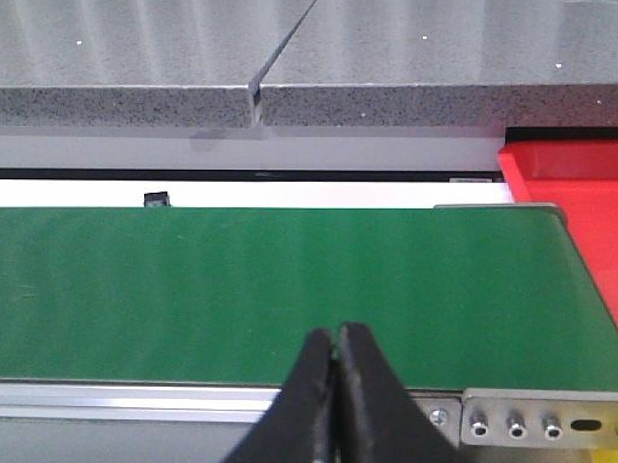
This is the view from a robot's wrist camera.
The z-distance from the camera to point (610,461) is twenty-five centimetres.
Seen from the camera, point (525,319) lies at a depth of twenty-seven centimetres.
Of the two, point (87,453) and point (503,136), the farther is point (503,136).
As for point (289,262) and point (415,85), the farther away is point (415,85).
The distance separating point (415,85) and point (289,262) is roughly twenty-four centimetres.
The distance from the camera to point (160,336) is twenty-eight centimetres.
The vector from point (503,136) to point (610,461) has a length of thirty-three centimetres.
